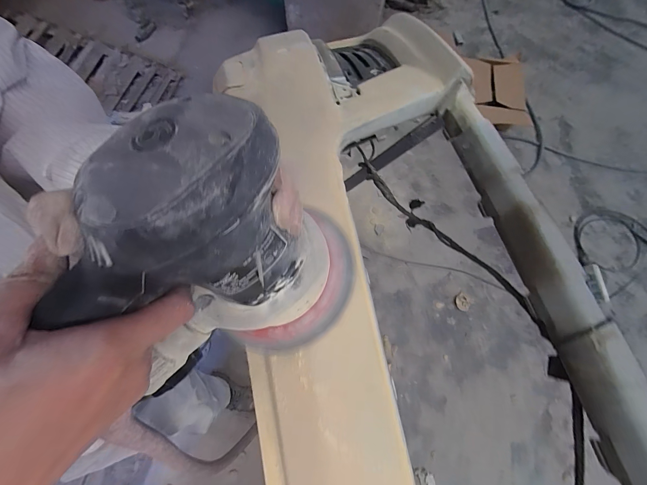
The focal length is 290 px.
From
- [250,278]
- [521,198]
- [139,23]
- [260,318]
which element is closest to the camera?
[250,278]

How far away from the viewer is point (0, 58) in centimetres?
24.6

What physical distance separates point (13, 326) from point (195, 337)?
10.8 cm

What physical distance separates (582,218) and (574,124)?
0.596 meters

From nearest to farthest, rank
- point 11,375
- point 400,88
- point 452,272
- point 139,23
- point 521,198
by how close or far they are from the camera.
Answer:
point 11,375 < point 521,198 < point 400,88 < point 452,272 < point 139,23

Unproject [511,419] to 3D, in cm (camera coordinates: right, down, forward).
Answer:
(77.9, 73.2, 118.7)

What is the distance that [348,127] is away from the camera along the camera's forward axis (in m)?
0.340

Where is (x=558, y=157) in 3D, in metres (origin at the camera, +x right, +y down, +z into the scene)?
(1.264, -0.458, 1.539)

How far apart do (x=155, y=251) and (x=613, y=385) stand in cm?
34.3

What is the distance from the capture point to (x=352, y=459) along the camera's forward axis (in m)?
0.210

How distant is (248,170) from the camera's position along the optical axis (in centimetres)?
13.1

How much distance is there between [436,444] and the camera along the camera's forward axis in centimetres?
115.5

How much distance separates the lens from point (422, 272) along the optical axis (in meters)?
1.365

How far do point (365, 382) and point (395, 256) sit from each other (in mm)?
1249

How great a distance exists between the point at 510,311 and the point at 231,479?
138.9cm

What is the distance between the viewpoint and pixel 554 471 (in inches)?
44.31

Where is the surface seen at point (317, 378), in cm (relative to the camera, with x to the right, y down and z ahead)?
(-0.5, 11.3, 23.9)

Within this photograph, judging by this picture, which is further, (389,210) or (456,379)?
(389,210)

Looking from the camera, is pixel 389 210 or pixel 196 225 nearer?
pixel 196 225

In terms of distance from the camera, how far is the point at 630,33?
1668 millimetres

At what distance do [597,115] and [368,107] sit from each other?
1.984 meters

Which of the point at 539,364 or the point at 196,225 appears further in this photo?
the point at 539,364

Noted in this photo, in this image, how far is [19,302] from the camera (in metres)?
0.144
